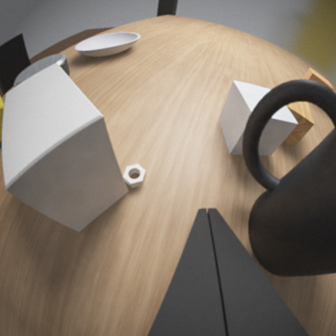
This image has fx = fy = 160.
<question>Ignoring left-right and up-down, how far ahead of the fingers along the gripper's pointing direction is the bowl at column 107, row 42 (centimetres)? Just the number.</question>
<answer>24.9</answer>
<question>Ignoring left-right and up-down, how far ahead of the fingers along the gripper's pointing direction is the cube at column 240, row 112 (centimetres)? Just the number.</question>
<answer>4.1</answer>
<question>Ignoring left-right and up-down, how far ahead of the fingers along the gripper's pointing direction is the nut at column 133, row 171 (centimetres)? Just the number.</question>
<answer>1.9</answer>
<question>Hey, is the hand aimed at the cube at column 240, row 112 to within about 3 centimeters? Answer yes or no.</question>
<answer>no</answer>
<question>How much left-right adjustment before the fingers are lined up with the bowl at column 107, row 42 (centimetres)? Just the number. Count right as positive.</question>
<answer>-17.3</answer>
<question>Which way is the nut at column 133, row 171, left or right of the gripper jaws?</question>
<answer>left</answer>
